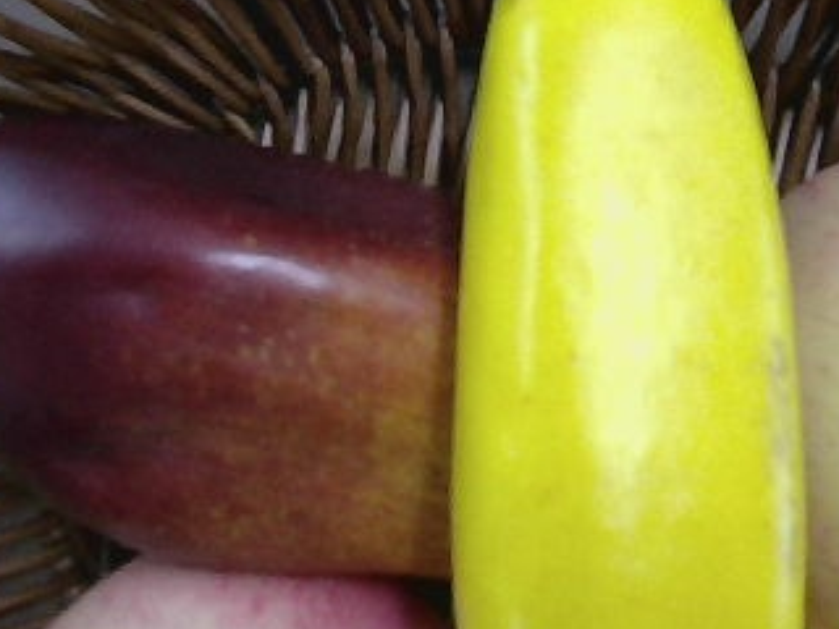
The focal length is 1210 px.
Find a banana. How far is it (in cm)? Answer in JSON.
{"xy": [627, 522], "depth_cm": 12.8}
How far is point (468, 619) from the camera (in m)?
0.134
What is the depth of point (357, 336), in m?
0.161
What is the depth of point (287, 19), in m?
0.199
